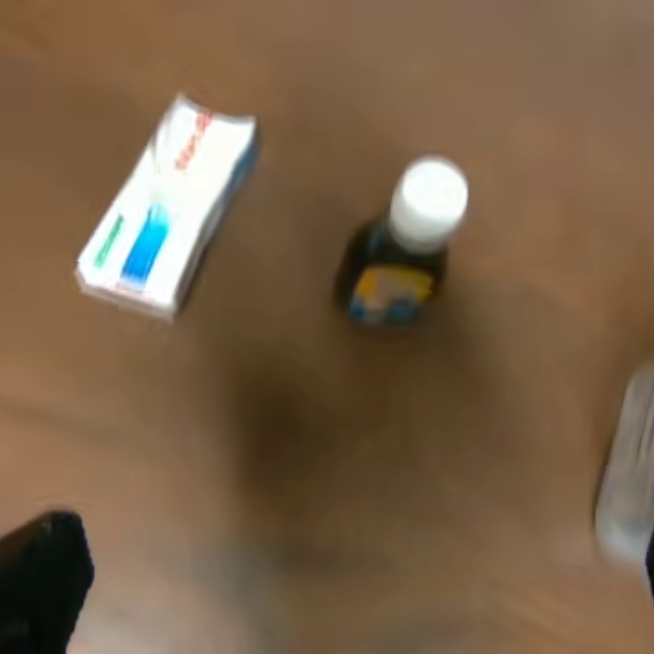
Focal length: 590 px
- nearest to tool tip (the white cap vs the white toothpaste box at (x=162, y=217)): white cap
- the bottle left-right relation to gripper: right
